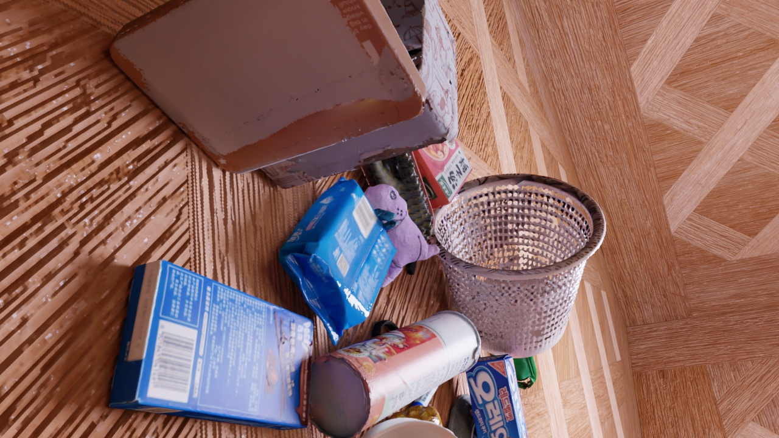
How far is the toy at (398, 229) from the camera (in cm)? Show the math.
Opposite edges: (368, 187), (416, 262)
Actual span ~ 9.8 cm
Apparent span = sqrt((416 - 368)**2 + (262 - 187)**2) = 89 px
Focal length ~ 560 px
Depth = focal length * actual span / apparent span = 560 * 9.8 / 89 = 61.7 cm
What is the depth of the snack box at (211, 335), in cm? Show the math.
Opposite edges: (122, 332), (310, 356)
Actual span ~ 12.9 cm
Apparent span = sqrt((310 - 122)**2 + (356 - 332)**2) = 190 px
Depth = focal length * actual span / apparent span = 560 * 12.9 / 190 = 38.0 cm
